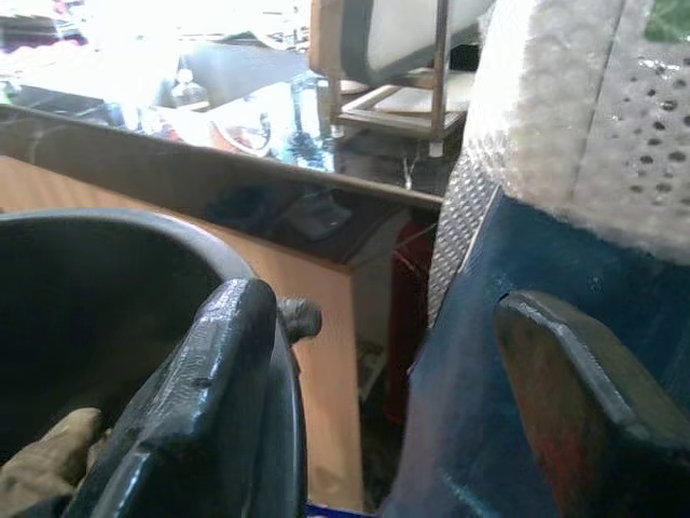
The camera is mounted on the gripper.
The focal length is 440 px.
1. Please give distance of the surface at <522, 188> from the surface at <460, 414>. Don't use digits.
one hundred seventy millimetres
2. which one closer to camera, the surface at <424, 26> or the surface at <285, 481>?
the surface at <285, 481>
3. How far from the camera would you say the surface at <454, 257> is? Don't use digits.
three hundred millimetres
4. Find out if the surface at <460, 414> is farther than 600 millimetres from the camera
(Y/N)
N
